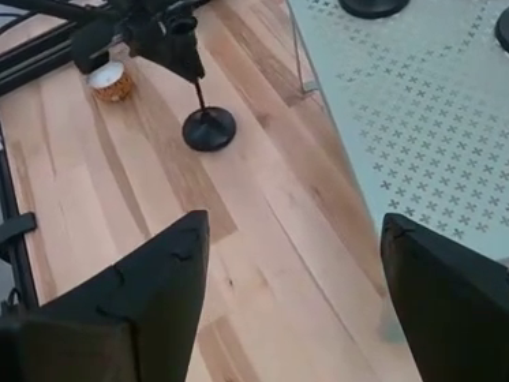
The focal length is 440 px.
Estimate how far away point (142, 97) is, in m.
0.632
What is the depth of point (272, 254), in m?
0.469
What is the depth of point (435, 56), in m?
0.377
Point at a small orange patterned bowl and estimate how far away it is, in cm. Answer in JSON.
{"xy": [109, 82], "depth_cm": 61.3}
